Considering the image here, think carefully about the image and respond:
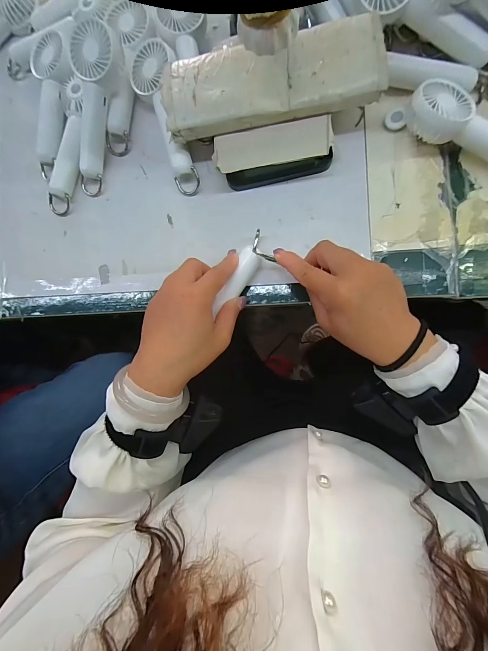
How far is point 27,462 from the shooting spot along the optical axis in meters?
0.539

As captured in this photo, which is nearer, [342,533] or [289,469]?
[342,533]

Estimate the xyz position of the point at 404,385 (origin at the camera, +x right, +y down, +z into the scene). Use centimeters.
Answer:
(14.3, 5.4, 26.0)

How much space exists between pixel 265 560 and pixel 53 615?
0.402 ft

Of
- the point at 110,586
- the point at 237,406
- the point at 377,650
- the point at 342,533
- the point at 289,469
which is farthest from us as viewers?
the point at 237,406

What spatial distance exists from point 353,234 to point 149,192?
0.796 ft

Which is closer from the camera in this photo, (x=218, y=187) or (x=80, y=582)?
(x=80, y=582)

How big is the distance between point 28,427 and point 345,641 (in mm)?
613

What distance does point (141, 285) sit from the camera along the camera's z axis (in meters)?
0.353

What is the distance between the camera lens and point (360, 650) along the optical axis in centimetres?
14.9

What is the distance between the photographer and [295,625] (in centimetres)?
15.5

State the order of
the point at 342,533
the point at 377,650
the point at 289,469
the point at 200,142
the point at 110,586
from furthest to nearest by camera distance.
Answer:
the point at 200,142, the point at 289,469, the point at 342,533, the point at 110,586, the point at 377,650

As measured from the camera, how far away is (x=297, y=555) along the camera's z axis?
0.612 feet

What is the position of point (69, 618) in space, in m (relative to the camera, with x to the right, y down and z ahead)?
(-0.096, 0.161, 0.161)

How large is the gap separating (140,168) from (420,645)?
467 millimetres

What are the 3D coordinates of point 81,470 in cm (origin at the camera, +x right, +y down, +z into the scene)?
(-15.2, 13.6, 27.5)

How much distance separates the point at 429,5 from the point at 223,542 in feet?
1.591

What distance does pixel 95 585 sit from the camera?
0.177 meters

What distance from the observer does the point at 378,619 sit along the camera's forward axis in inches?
6.38

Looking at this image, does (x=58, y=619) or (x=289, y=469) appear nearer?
(x=58, y=619)

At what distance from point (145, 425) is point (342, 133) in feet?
1.204

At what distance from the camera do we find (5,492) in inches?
20.21

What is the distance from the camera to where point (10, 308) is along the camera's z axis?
1.222ft
